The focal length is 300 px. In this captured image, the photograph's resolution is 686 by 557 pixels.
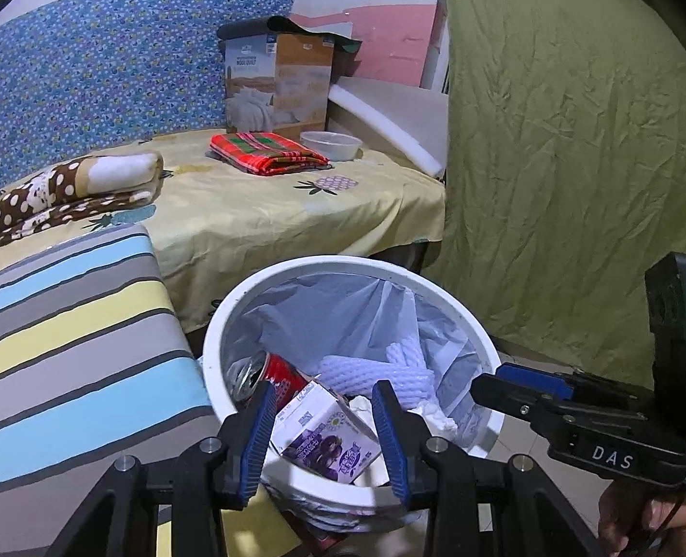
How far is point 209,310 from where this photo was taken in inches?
21.15

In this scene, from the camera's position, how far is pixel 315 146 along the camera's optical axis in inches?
39.56

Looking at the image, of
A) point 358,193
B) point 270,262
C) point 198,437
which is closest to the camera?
point 198,437

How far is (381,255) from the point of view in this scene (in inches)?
41.36

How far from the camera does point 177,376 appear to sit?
6.65 inches

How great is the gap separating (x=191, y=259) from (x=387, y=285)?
1.145 feet

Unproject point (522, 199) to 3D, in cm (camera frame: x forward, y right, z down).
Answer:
(79.6, 56.7, -26.3)

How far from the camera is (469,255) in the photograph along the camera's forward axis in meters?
0.945

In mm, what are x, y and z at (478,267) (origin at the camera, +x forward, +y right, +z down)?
(939, 459, -45)

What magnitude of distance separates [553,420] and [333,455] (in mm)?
134

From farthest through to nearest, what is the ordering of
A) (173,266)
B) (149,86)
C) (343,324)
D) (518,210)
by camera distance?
(149,86)
(518,210)
(173,266)
(343,324)

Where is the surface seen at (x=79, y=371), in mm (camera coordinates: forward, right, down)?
(145, -192, 62)

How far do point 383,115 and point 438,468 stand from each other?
1.231 metres

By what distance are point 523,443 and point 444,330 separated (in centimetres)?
75.6

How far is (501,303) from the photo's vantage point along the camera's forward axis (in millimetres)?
935

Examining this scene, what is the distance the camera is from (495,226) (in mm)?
872

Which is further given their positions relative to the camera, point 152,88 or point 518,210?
point 152,88

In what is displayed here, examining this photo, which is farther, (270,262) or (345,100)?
(345,100)

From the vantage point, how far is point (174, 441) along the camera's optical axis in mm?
132

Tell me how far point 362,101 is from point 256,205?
842mm

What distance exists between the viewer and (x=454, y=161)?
0.878m

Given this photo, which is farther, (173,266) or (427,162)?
(427,162)

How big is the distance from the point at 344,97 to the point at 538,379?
4.272ft
